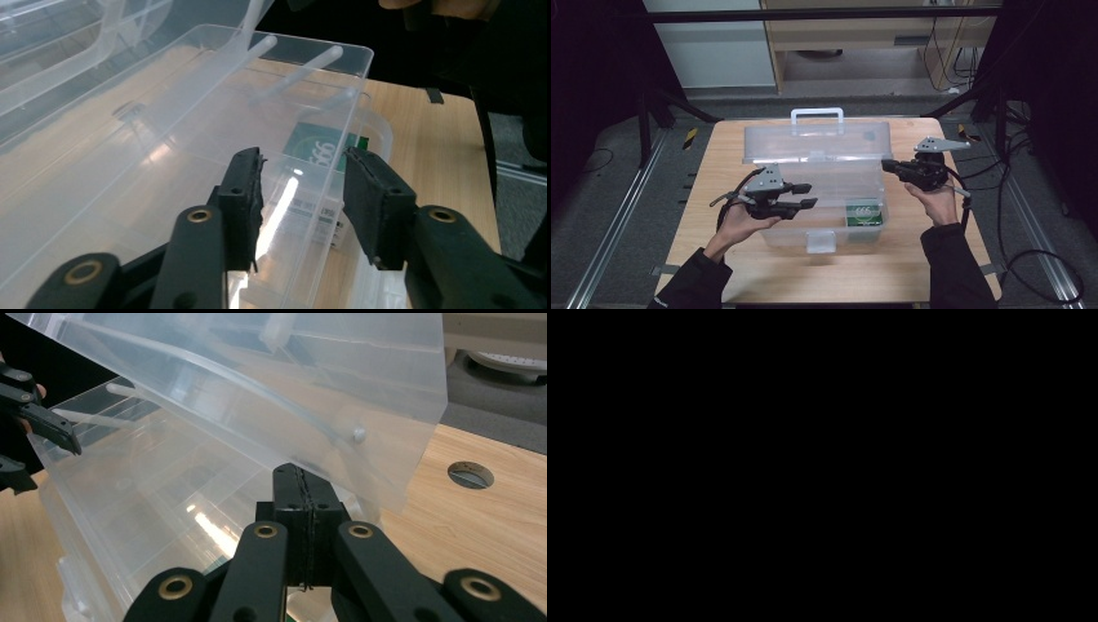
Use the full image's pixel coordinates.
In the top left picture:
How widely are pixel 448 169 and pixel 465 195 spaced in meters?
0.04

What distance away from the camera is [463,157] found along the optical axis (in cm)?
36.9

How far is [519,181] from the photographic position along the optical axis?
3.769 feet

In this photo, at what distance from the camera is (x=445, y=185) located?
334 millimetres

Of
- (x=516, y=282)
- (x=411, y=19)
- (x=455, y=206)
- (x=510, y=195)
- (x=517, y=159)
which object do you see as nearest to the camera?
(x=516, y=282)

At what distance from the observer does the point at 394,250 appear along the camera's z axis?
8.0 cm

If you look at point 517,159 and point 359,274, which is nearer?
point 359,274

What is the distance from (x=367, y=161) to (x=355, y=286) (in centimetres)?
10.5

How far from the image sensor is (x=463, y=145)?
0.39 meters

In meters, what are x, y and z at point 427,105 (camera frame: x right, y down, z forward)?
(0.257, -0.080, 0.461)

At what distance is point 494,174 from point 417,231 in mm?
369

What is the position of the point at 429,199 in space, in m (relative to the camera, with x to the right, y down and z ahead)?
(0.181, 0.053, 0.321)

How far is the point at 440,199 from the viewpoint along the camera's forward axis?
321 mm

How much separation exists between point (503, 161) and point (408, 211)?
5.014 ft

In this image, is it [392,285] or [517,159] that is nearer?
[392,285]

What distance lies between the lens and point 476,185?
0.33 metres

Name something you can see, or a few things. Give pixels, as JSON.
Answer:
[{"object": "wall", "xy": [322, 149]}]

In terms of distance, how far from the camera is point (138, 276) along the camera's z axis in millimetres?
64
